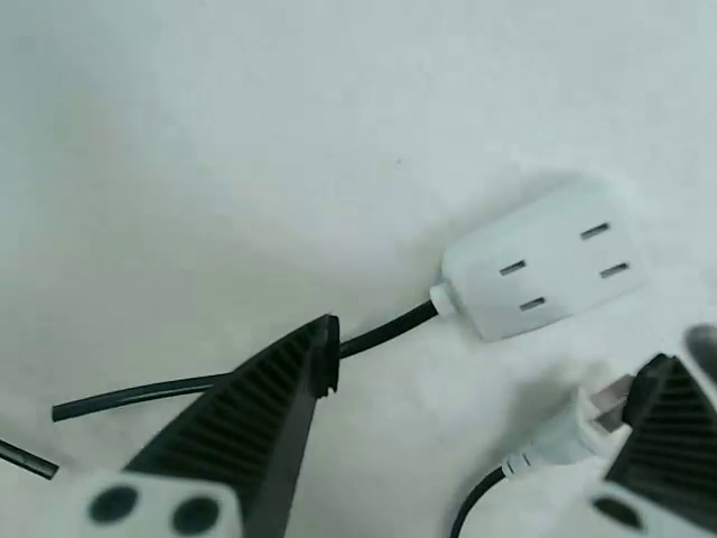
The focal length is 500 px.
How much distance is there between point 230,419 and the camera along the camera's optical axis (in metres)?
0.092

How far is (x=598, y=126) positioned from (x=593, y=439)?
0.305ft

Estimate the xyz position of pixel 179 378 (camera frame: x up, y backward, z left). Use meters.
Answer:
(-0.041, -0.192, 0.072)

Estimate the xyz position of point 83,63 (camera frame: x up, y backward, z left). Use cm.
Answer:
(6.6, -16.3, 9.2)

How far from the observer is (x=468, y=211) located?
0.159m

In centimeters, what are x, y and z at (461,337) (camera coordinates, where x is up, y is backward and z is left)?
(-2.3, -17.1, -3.1)

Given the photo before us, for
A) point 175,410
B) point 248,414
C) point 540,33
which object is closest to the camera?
point 248,414

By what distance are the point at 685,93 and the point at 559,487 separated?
0.137 m

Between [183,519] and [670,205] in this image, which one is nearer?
[183,519]

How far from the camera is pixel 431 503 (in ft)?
0.638

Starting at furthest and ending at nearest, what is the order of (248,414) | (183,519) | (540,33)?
(540,33), (248,414), (183,519)

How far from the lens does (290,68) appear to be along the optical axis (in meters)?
0.154

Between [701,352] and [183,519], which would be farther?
[701,352]

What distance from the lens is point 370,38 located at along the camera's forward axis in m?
0.149

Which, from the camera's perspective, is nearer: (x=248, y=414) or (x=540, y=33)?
(x=248, y=414)

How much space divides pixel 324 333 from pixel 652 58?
11.8 cm

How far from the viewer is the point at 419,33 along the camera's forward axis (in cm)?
14.6

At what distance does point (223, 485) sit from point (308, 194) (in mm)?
104

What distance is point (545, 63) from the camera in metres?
0.145

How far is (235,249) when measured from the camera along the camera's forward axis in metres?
0.173

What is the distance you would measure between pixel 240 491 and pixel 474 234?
105 mm

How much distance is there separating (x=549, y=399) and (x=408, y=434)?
0.169 ft

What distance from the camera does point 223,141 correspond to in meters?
0.163
